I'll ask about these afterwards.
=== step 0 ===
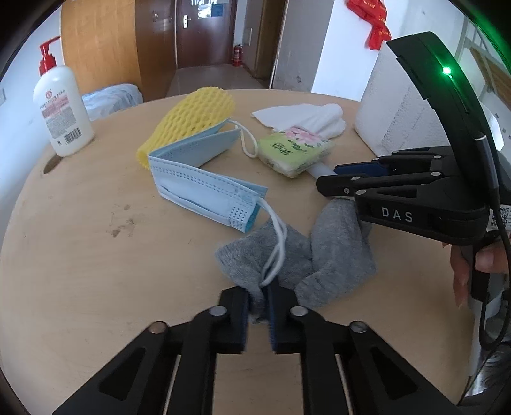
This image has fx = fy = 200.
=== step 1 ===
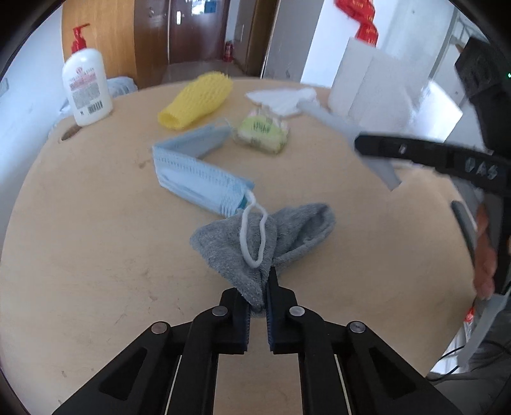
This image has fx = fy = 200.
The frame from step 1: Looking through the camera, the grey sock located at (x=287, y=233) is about 5 inches away.
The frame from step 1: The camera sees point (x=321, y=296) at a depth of 6 inches.
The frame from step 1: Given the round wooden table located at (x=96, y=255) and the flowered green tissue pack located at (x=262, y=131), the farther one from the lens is the flowered green tissue pack.
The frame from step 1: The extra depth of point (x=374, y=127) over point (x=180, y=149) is 2 inches.
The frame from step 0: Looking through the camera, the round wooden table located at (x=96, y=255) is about 5 inches away.
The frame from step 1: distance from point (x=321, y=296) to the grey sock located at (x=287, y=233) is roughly 2 inches
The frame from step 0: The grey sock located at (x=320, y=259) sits 5 inches from the camera.
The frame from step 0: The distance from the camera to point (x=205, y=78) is 86 inches.
